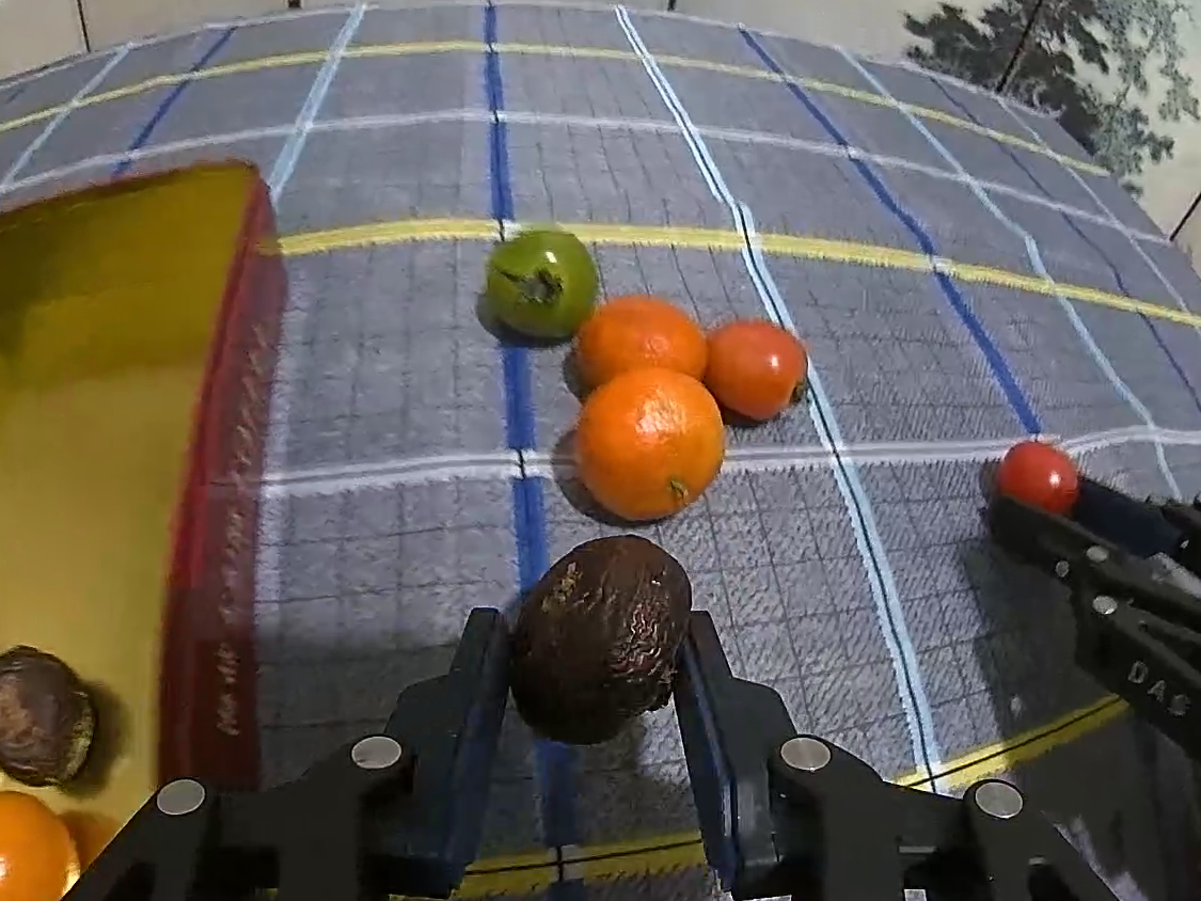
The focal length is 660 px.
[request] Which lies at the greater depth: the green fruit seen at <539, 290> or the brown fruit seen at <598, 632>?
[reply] The green fruit.
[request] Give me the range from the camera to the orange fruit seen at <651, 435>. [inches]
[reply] 6.2 in.
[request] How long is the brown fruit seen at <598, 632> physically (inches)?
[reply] 1.5 in.
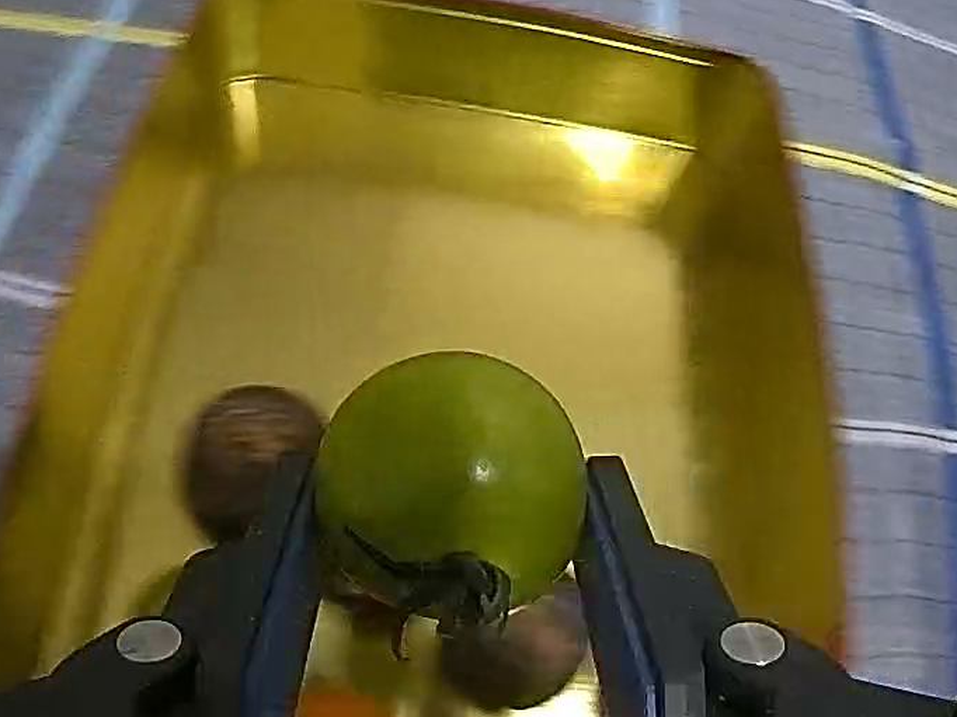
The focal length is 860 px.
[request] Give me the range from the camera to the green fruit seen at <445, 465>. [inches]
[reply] 3.8 in.
